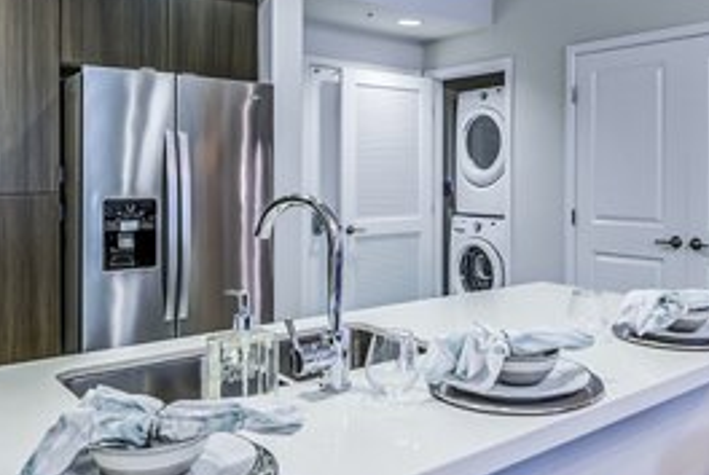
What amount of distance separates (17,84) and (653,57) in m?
2.97

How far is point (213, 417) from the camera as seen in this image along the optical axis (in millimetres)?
1093

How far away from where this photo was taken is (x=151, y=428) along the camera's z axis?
105 centimetres

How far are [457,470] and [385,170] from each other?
13.6 feet

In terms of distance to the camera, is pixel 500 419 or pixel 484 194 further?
pixel 484 194

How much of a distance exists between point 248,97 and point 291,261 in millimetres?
1001

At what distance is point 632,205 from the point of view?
384 centimetres

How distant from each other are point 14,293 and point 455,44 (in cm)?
306

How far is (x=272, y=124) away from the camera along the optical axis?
3.78 metres

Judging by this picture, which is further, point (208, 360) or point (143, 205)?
point (143, 205)

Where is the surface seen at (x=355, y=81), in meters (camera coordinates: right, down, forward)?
(0.04, -1.06, 5.03)

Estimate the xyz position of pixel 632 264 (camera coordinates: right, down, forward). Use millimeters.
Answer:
(1541, 153, 3858)

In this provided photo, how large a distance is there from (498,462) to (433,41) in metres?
4.45

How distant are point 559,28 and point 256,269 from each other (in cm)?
226

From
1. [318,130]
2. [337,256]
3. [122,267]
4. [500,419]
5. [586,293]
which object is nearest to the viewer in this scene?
[500,419]

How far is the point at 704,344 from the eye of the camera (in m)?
1.65

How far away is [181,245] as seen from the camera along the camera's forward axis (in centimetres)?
347

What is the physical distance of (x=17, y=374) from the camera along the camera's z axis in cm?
175

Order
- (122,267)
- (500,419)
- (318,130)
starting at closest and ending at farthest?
(500,419) → (122,267) → (318,130)

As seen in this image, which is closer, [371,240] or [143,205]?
[143,205]

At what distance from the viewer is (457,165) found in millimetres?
5290

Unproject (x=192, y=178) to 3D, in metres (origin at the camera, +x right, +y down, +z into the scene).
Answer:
(-0.68, -0.27, 3.51)

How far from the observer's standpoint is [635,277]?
385cm
